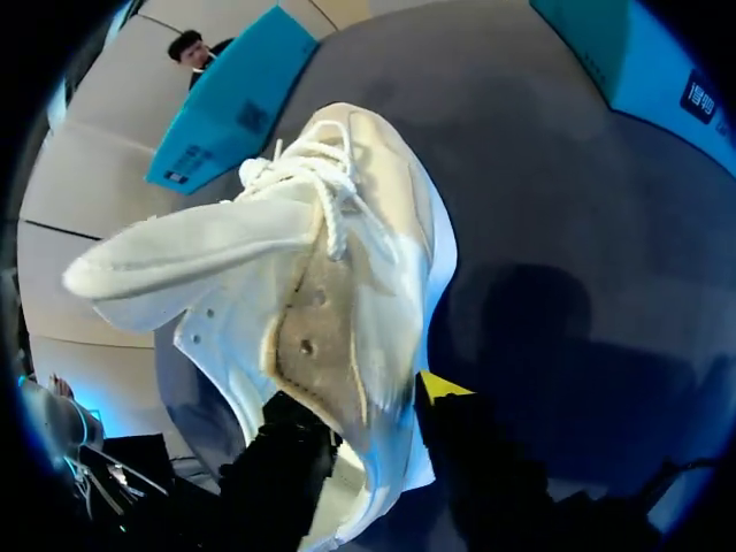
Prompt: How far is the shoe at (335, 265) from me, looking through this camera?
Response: 81 millimetres

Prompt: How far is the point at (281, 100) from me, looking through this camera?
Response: 270 millimetres

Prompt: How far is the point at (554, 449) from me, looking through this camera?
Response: 101 millimetres

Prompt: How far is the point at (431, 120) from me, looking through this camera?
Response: 167 millimetres

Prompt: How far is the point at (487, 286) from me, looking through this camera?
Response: 139 millimetres

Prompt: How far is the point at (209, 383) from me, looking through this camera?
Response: 277 millimetres

